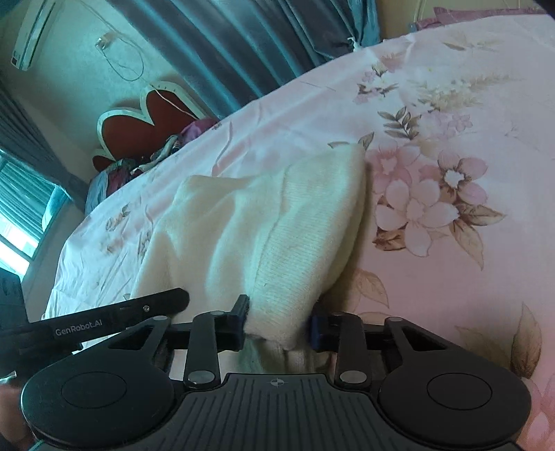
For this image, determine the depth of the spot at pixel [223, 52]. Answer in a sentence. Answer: Looking through the camera, the spot at pixel [223, 52] is about 1.173m away.
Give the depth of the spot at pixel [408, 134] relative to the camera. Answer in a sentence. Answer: From where the picture was taken, the spot at pixel [408, 134] is about 0.189m away.
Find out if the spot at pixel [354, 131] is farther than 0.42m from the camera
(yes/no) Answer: No
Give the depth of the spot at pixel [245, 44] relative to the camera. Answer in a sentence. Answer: The camera is separated from the spot at pixel [245, 44] by 1.142m.
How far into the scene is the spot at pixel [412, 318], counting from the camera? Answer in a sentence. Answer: The spot at pixel [412, 318] has a depth from the camera of 0.125m.
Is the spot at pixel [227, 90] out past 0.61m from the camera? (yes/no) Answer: Yes
